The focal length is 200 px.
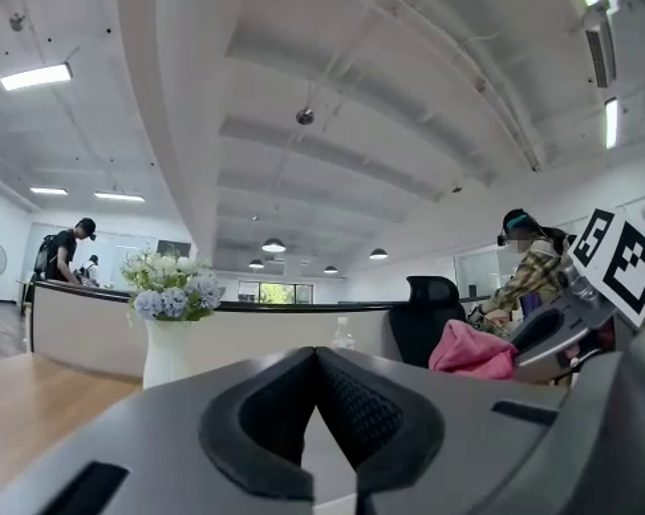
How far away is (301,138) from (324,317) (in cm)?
333.0

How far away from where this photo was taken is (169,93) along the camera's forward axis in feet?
2.830

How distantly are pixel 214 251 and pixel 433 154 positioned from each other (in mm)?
6120

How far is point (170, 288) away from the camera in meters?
0.249

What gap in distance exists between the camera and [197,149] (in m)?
1.920

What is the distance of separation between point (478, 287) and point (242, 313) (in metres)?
6.530

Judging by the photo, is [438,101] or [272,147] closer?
[438,101]

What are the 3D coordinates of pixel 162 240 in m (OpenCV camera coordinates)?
(-3.801, -0.378, 3.976)

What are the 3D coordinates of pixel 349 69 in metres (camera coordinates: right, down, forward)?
(0.358, -2.289, 1.889)

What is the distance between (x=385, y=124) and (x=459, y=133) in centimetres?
135.4

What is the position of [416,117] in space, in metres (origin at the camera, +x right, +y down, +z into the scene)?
(1.468, -2.152, 2.566)

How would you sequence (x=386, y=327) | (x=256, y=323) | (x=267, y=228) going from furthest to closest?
(x=267, y=228) → (x=386, y=327) → (x=256, y=323)

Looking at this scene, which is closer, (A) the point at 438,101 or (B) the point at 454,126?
(A) the point at 438,101

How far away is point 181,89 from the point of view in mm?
995

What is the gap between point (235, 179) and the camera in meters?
3.890

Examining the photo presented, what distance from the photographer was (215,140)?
2.674 m

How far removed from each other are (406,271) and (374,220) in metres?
1.746

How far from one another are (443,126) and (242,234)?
5.534 metres

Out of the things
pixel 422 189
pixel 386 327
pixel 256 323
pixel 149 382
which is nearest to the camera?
pixel 149 382

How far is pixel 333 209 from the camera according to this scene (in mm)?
4997

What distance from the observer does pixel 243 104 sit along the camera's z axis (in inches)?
92.60

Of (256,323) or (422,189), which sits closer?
(256,323)

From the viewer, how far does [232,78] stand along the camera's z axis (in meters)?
1.905
